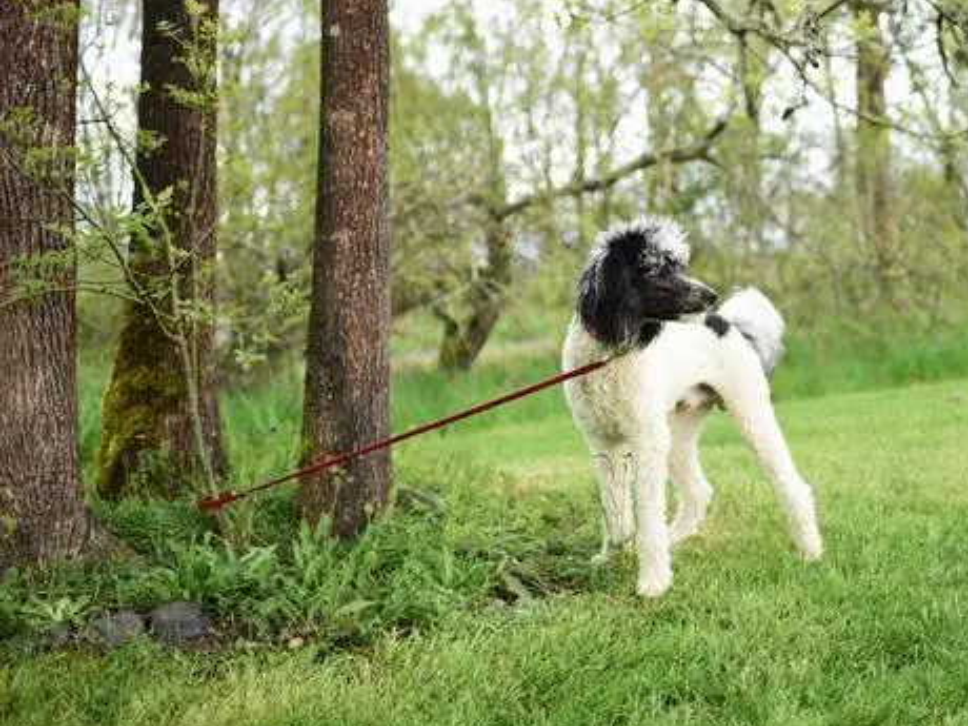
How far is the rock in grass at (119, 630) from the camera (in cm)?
409.4
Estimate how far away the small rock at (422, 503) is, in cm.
537.1
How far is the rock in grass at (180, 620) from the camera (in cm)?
415.6
